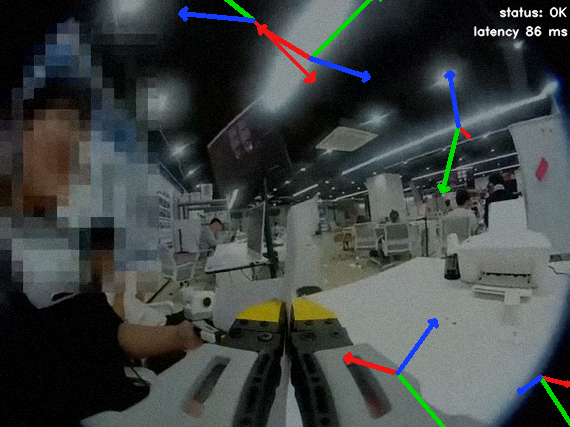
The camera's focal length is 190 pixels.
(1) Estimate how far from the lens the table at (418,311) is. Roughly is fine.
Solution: 0.4 metres.
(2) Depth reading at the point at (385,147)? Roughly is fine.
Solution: 3.8 metres.
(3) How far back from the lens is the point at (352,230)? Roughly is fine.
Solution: 3.6 metres.
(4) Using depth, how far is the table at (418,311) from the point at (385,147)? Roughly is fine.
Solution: 4.4 metres.
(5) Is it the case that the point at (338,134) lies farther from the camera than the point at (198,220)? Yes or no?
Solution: No.
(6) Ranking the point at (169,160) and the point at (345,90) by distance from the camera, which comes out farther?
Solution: The point at (169,160).
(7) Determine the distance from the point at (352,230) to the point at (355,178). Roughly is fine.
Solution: 2.1 metres.
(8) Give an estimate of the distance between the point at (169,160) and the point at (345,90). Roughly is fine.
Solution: 3.8 metres.
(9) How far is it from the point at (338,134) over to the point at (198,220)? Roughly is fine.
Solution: 3.7 metres.
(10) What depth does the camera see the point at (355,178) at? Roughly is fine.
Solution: 5.1 metres.
